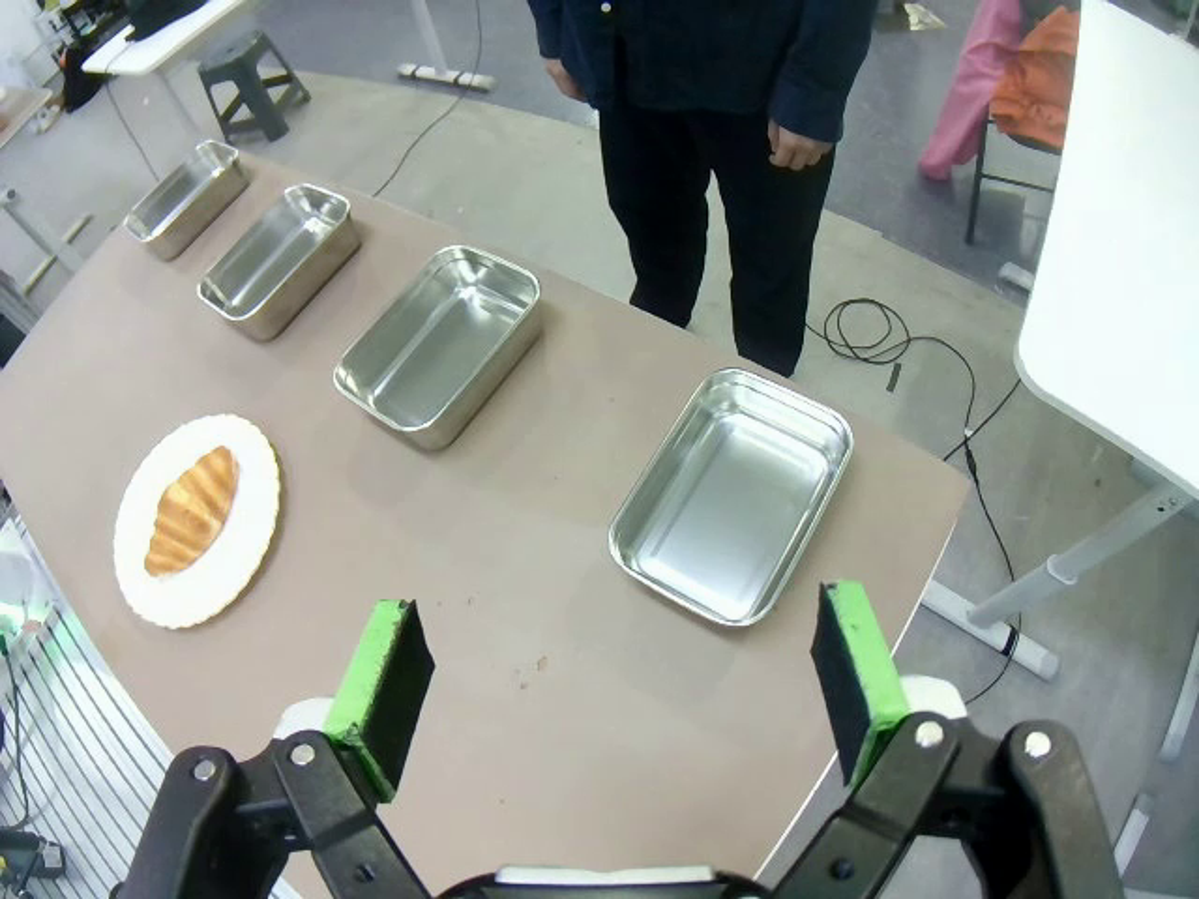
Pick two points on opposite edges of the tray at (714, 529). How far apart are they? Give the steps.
Real span: about 13.3 cm
Edges: (655, 455), (810, 535)
Span in the image = sqrt((810 - 655)^2 + (535 - 455)^2) = 174 px
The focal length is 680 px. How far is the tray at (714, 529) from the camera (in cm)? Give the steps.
Distance from the camera = focal length * real span / span in the image = 680 * 13.3 / 174 = 52.0 cm
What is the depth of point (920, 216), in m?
1.747
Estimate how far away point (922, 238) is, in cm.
170.8
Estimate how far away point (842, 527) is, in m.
0.508
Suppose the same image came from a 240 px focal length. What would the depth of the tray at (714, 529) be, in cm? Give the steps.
Distance from the camera = focal length * real span / span in the image = 240 * 13.3 / 174 = 18.3 cm
